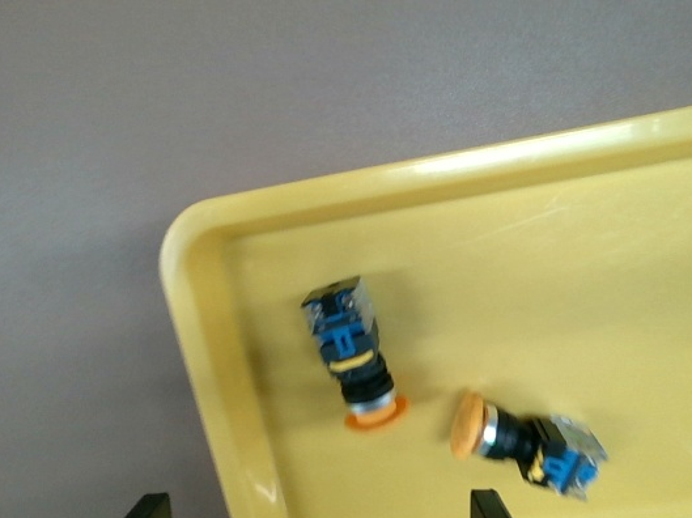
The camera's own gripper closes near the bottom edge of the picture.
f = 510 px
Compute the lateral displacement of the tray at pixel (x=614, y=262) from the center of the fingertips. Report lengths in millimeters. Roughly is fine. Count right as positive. 151
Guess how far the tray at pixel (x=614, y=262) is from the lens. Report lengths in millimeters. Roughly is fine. 271
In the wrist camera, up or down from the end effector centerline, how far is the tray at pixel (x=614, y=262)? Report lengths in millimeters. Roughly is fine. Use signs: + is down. -76
